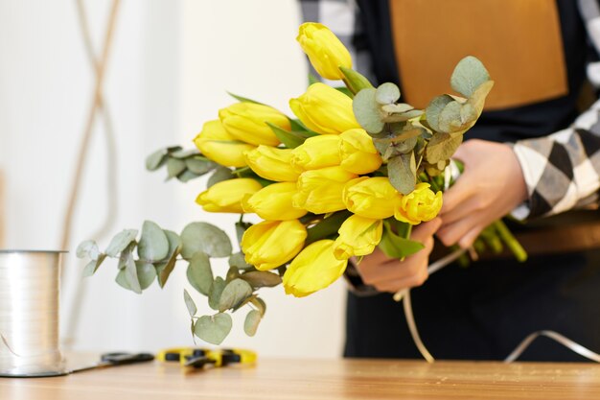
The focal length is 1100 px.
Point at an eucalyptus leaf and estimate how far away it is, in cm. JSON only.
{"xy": [172, 258], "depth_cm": 91.9}
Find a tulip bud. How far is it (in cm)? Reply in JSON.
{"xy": [253, 123], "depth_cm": 91.6}
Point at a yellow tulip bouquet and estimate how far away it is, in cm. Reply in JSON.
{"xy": [304, 188], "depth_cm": 81.0}
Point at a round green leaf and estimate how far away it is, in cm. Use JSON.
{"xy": [204, 241], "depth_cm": 94.4}
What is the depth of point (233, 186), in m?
0.926
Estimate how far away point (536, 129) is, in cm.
144.1
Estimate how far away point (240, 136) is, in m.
0.927
